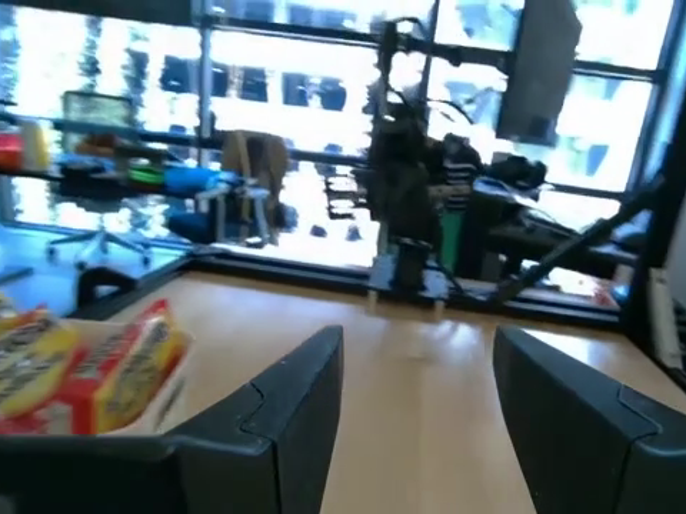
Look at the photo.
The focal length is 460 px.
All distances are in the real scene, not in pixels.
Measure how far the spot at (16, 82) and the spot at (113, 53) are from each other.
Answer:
The distance of the spot at (16, 82) from the spot at (113, 53) is about 739mm.
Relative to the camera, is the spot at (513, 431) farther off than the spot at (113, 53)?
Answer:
No.
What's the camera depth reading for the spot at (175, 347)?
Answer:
The spot at (175, 347) has a depth from the camera of 372mm.
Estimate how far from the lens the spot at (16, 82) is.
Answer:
The depth of the spot at (16, 82) is 3452mm.
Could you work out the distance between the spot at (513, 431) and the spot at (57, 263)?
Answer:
The actual distance between the spot at (513, 431) and the spot at (57, 263) is close to 3784mm.
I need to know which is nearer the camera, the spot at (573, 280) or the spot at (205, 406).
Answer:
Out of the spot at (573, 280) and the spot at (205, 406), closest to the camera is the spot at (205, 406).
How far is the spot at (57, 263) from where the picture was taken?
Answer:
The spot at (57, 263) has a depth from the camera of 3307mm.
